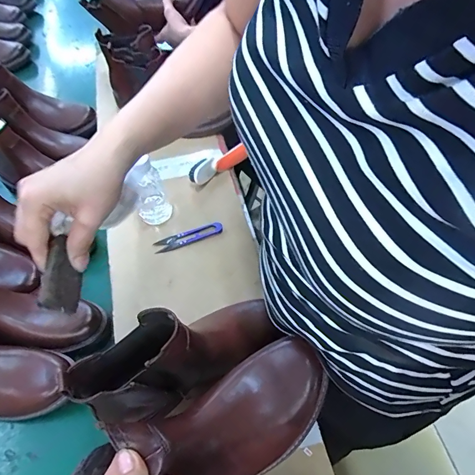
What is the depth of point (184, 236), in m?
0.63
